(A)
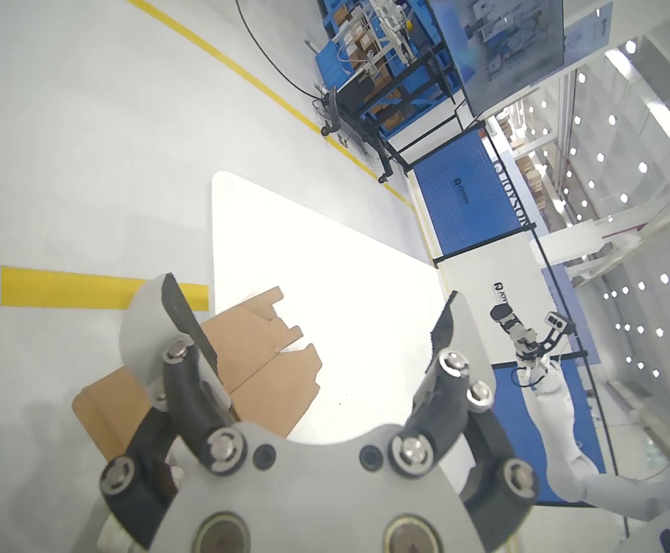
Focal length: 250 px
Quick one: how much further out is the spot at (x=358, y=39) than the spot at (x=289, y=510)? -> 2.43 m
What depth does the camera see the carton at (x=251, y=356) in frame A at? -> 0.29 m
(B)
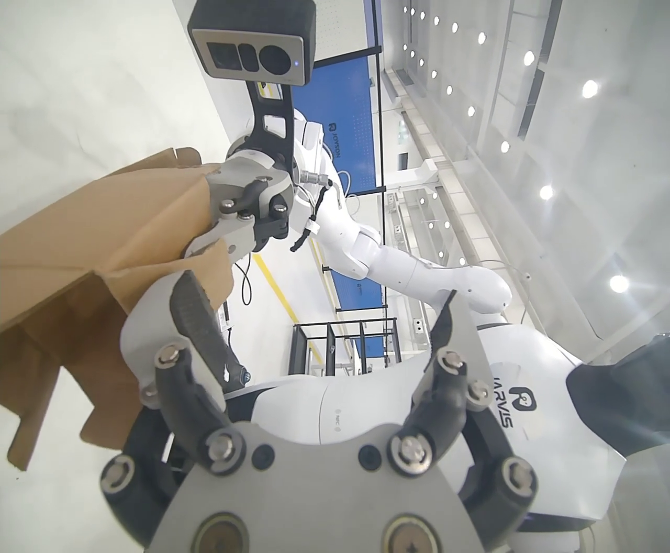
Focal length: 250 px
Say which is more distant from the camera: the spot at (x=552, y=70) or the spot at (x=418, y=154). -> The spot at (x=418, y=154)
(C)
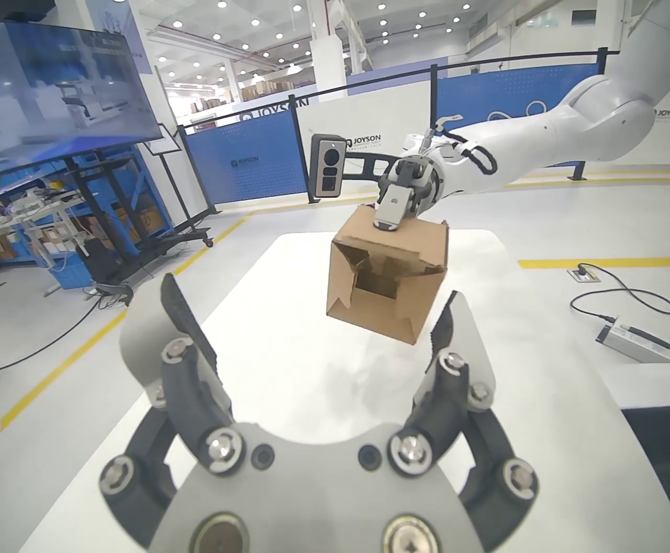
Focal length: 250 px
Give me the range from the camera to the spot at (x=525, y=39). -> 3.98 m
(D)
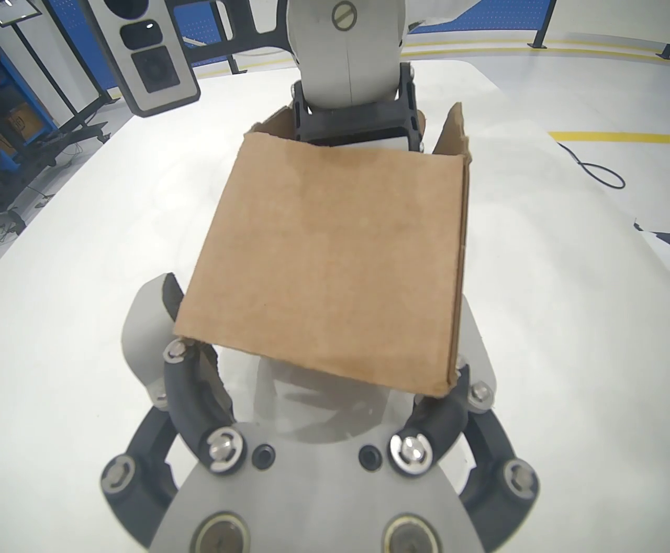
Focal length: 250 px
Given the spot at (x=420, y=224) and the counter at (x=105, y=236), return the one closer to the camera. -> The spot at (x=420, y=224)
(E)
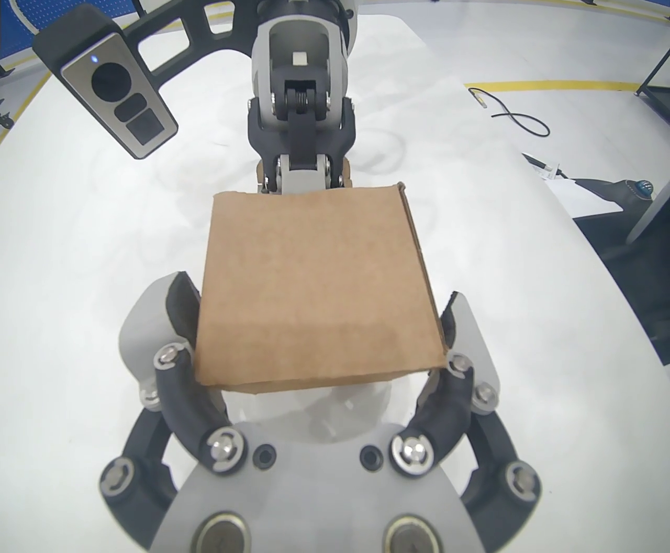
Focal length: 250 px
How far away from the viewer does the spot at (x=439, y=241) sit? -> 0.20 m
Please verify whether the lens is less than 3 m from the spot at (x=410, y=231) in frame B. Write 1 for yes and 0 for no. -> 0
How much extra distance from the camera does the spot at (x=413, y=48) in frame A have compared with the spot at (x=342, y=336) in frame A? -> 1.93 m
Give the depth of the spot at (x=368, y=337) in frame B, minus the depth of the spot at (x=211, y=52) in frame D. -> 3.50 m
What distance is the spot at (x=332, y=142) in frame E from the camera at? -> 0.11 m
